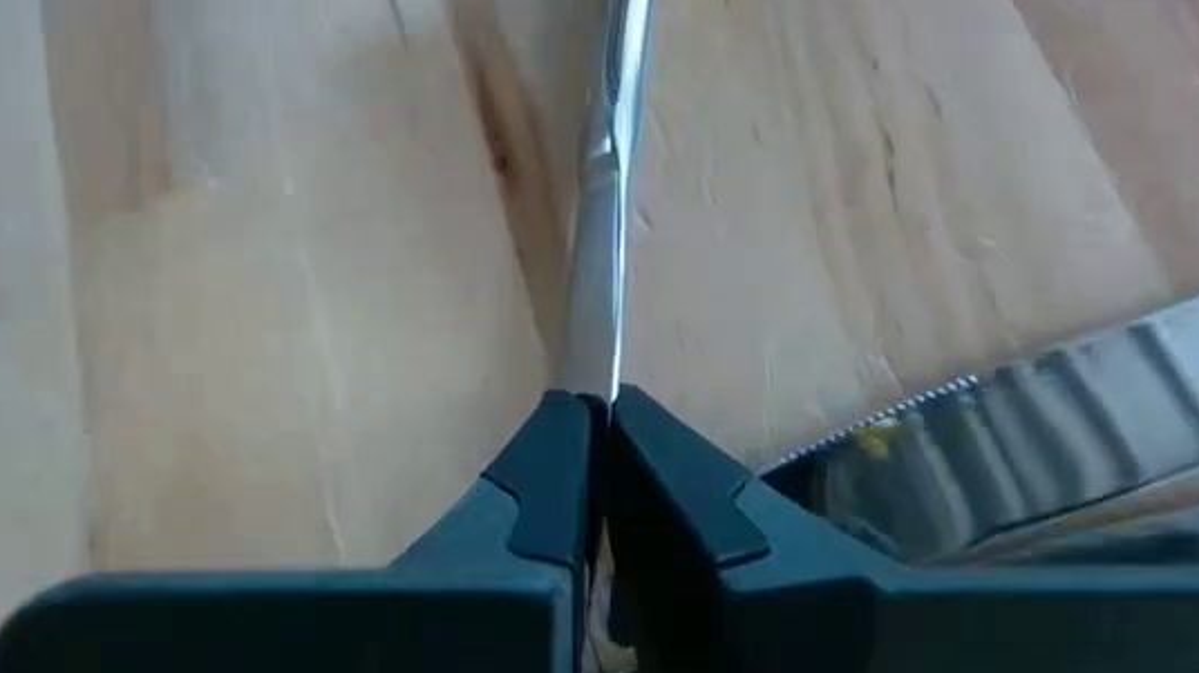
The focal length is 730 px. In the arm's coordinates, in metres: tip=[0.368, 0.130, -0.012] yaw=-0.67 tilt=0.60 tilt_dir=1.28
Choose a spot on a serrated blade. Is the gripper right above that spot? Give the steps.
Serrated blade: at (1068, 416)
Spot straight below the gripper: (600, 418)
Error right in the image: about 0.062 m
Error up in the image: about -0.001 m
Image right, in the arm's axes = (cos(yaw), sin(yaw)) = (cos(-0.67), sin(-0.67)) = (0.784, -0.621)
Image up, in the arm's axes = (-sin(yaw), cos(yaw)) = (0.621, 0.784)
Move = error right * image right + error up * image up = 0.062 * (0.784, -0.621) + (-0.001) * (0.621, 0.784) = (0.048, -0.039) m
Target = tip + move = (0.368, 0.130) + (0.048, -0.039) = (0.416, 0.091) m
Length of the move = sqrt(0.048^2 + (-0.039)^2) = 0.062 m
Lined up (within 0.02 m)? 0.062 >= 0.02, so no
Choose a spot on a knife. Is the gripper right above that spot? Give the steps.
Knife: at (596, 338)
Spot straight below the gripper: (600, 418)
Error right in the image: about 0.000 m
Error up in the image: about 0.011 m
Image right, in the arm's axes = (cos(yaw), sin(yaw)) = (cos(-0.67), sin(-0.67)) = (0.784, -0.621)
Image up, in the arm's axes = (-sin(yaw), cos(yaw)) = (0.621, 0.784)
Move = error right * image right + error up * image up = 0.000 * (0.784, -0.621) + 0.011 * (0.621, 0.784) = (0.007, 0.009) m
Target = tip + move = (0.368, 0.130) + (0.007, 0.009) = (0.375, 0.139) m
Length of the move = sqrt(0.007^2 + 0.009^2) = 0.011 m
Lined up (within 0.02 m)? 0.011 < 0.02, so yes
